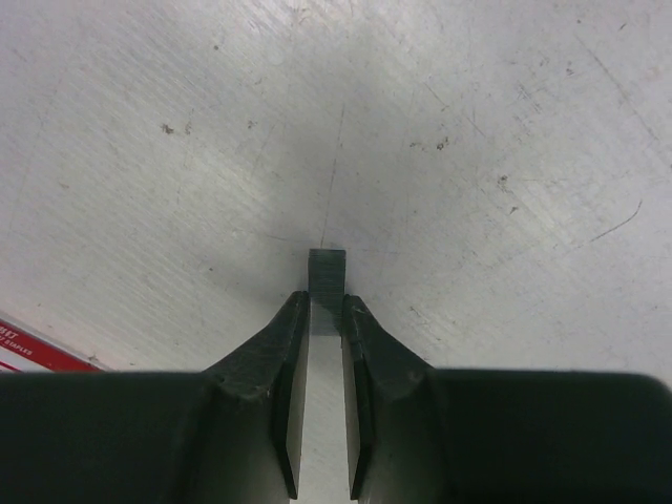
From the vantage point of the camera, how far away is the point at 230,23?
11.5 cm

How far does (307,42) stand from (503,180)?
0.244 ft

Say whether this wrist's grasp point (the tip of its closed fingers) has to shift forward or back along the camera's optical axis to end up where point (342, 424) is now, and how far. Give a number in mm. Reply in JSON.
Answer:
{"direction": "forward", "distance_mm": 24}

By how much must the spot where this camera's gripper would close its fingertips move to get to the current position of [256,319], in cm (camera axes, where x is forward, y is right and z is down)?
(0.4, -2.6, 0.7)

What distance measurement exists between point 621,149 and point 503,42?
0.172 feet

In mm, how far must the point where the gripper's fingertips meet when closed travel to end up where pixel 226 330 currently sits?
39

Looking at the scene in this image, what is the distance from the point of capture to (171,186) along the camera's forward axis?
0.436 ft

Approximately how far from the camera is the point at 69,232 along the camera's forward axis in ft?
0.455

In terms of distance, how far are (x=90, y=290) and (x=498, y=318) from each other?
0.490 ft

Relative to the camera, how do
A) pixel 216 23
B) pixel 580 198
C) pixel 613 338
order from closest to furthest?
pixel 216 23 → pixel 580 198 → pixel 613 338

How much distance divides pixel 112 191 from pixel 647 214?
0.586 ft

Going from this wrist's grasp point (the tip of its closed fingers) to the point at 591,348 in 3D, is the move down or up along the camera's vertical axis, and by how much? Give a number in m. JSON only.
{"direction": "down", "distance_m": 0.019}

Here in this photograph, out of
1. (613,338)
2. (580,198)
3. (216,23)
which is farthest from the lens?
(613,338)

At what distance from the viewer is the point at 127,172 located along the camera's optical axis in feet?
0.430

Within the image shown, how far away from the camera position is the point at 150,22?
0.115 m

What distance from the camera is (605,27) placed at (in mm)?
117

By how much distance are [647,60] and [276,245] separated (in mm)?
126

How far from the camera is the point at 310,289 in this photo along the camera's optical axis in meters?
0.147

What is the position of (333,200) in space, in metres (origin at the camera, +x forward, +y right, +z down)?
(0.135, 0.000, -0.016)

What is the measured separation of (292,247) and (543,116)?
9.0 centimetres

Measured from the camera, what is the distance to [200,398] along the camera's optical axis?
0.035 m

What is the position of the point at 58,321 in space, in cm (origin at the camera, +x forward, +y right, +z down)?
(15.2, -10.3, 2.7)

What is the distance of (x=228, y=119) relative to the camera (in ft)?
0.411

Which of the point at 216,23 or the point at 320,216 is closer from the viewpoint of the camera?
the point at 216,23

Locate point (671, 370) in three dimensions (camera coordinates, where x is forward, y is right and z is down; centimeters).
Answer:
(16.5, 13.6, 4.8)

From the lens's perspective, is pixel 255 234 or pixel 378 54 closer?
pixel 378 54

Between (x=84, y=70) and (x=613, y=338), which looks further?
(x=613, y=338)
